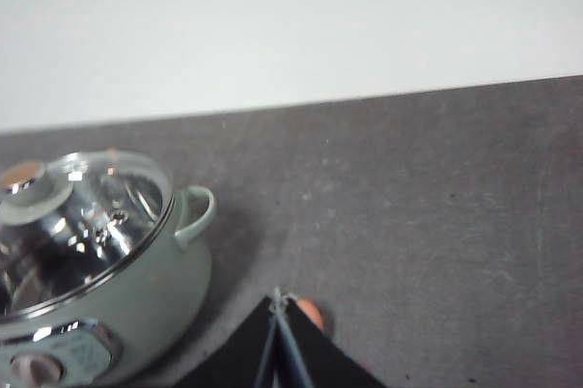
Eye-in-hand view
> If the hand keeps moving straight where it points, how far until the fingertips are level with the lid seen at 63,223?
about 34.0 cm
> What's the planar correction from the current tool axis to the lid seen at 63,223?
24.3 cm to the left / 10.6 cm down
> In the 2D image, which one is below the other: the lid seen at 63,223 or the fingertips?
the fingertips
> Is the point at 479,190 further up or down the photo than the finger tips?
up
